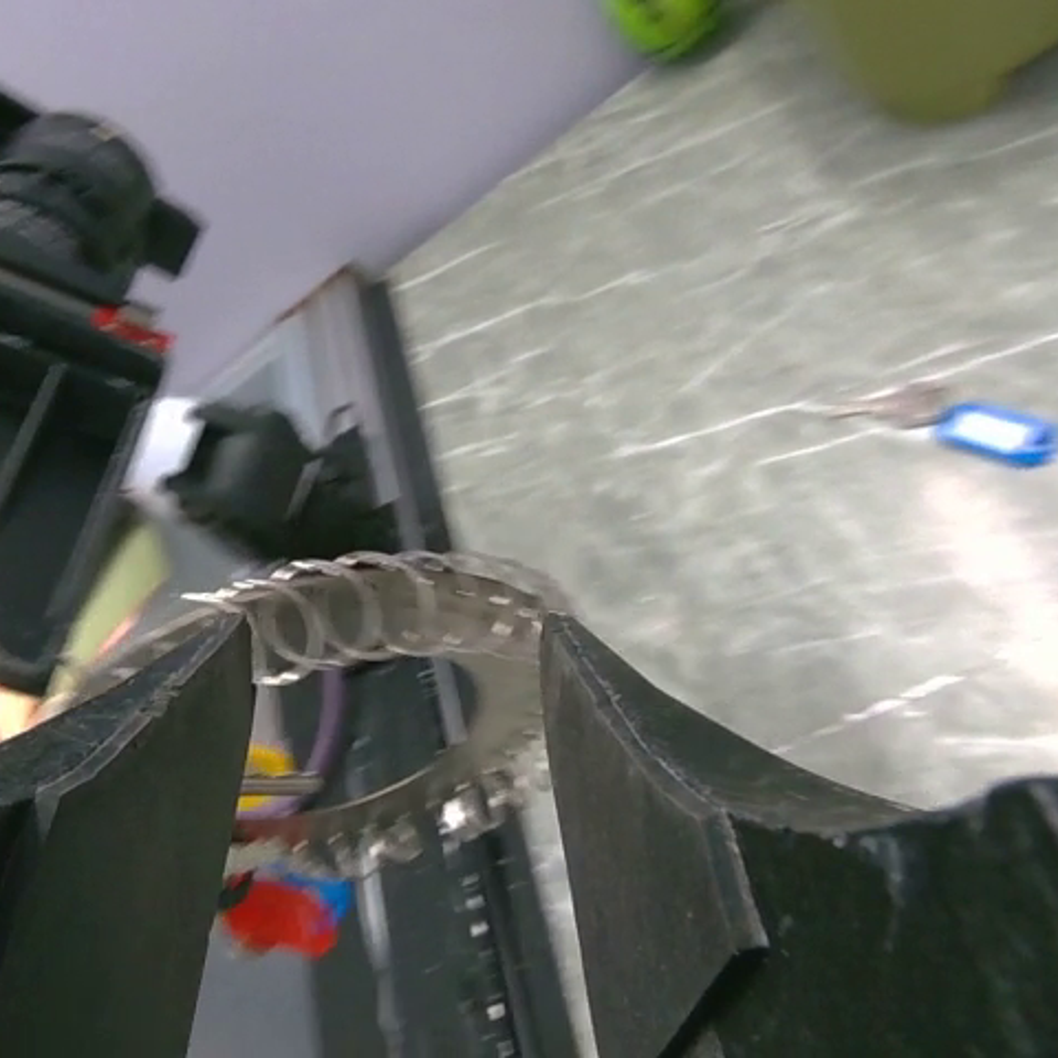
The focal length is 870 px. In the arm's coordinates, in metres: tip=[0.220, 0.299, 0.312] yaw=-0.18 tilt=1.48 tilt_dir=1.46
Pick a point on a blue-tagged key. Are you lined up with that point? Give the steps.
Blue-tagged key: pixel (992, 430)
Where the gripper would land if lowered vertically: (861, 896)
Error right in the image: about 0.107 m
Error up in the image: about 0.183 m
Image right, in the arm's axes = (cos(yaw), sin(yaw)) = (cos(-0.18), sin(-0.18)) = (0.984, -0.179)
Image up, in the arm's axes = (-sin(yaw), cos(yaw)) = (0.179, 0.984)
Move = error right * image right + error up * image up = 0.107 * (0.984, -0.179) + 0.183 * (0.179, 0.984) = (0.138, 0.161) m
New position = tip + move = (0.220, 0.299) + (0.138, 0.161) = (0.358, 0.460) m
Length of the move = sqrt(0.138^2 + 0.161^2) = 0.212 m
Lined up (within 0.02 m)? 0.212 >= 0.02, so no
